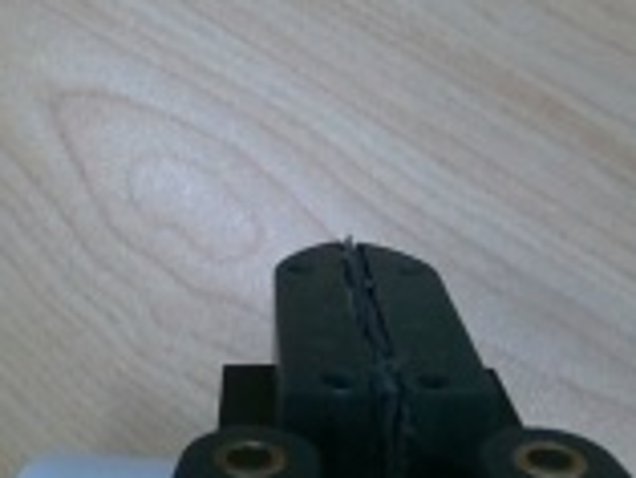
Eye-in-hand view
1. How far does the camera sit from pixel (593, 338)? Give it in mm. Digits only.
121
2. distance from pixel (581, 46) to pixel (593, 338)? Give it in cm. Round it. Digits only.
5
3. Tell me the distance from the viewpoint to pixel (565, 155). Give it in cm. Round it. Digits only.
13
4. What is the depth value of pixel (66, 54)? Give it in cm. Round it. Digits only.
15
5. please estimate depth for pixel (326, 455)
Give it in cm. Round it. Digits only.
8
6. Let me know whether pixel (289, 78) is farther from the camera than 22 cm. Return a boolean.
false
